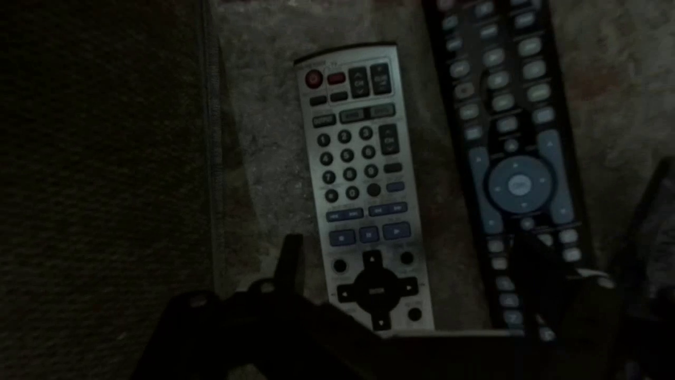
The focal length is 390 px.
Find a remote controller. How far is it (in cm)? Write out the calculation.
Pixel: (350, 87)
Edge pixels: (314, 198), (415, 183)
Size in the image = √((415 - 314)² + (198 - 183)²) = 102 px
Actual size ≈ 4.7 cm
Depth = focal length × actual size / size in the image = 390 × 4.7 / 102 = 18.0 cm
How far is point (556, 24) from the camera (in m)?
0.191
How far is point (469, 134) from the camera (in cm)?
17.3
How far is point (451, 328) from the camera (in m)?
0.196
